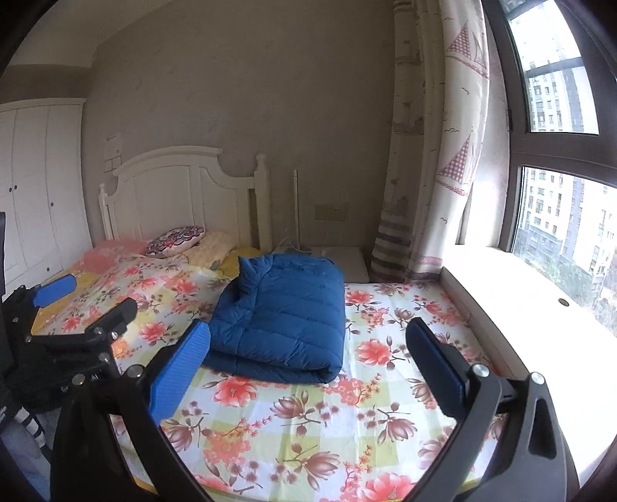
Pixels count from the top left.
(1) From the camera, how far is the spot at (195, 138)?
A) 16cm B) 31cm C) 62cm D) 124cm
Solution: D)
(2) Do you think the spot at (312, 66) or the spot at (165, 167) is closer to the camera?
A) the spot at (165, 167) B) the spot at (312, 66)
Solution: B)
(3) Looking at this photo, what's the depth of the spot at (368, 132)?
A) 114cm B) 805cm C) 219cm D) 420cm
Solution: A)
